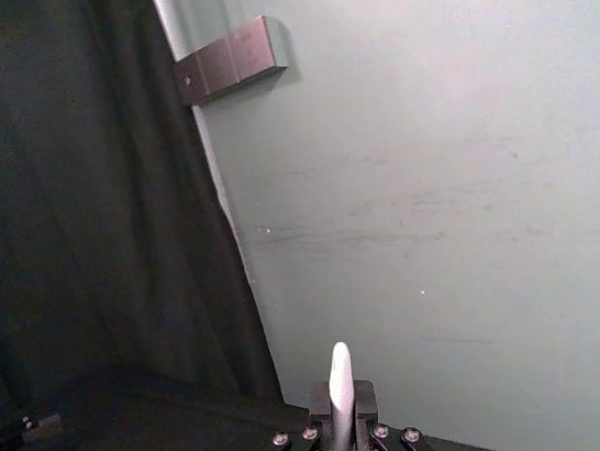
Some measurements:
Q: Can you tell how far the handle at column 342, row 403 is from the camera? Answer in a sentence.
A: In this image, the depth of the handle at column 342, row 403 is roughly 14.8 cm.
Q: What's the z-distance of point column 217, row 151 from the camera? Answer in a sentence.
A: Relative to the camera, point column 217, row 151 sits at a depth of 96.2 cm.
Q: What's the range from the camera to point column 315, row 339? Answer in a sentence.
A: The distance from the camera to point column 315, row 339 is 94.3 cm.
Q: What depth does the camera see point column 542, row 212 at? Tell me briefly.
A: The camera depth at point column 542, row 212 is 60.8 cm.
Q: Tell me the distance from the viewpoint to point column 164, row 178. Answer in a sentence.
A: The distance between the lens and point column 164, row 178 is 92.9 cm.
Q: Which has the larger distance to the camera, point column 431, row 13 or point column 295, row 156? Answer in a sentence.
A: In terms of distance to the camera, between point column 431, row 13 and point column 295, row 156 the larger belongs to point column 295, row 156.
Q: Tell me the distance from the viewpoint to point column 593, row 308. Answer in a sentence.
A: From where the picture was taken, point column 593, row 308 is about 60.3 cm away.
